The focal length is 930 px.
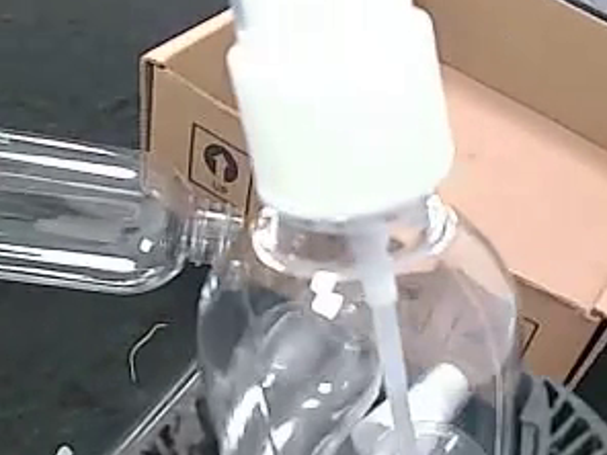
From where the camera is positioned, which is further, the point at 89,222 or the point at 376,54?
the point at 89,222

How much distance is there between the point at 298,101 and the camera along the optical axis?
94 millimetres

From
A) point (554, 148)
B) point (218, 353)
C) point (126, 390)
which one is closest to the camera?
point (218, 353)

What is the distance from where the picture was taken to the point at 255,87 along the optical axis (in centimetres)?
9.5

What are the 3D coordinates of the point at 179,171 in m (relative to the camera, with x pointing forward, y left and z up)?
(0.296, 0.038, 0.017)

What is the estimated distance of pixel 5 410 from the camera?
249 millimetres

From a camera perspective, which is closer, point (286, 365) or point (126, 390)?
point (286, 365)

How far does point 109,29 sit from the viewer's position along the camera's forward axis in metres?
0.380

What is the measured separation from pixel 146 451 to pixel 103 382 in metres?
0.150

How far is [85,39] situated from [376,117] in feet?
0.981

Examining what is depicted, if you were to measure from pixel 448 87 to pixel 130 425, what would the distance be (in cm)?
20.3

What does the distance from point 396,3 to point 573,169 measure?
0.937ft

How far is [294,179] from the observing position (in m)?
0.098

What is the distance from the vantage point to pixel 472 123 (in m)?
0.371

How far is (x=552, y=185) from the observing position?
13.86 inches

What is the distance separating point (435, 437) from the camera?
0.361 ft

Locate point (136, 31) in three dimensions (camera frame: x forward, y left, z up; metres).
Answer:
(0.381, 0.066, 0.077)

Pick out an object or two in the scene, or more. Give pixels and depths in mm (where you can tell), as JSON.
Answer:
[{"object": "clear bottle", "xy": [353, 324]}, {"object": "cardboard box", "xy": [470, 169], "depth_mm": 351}]
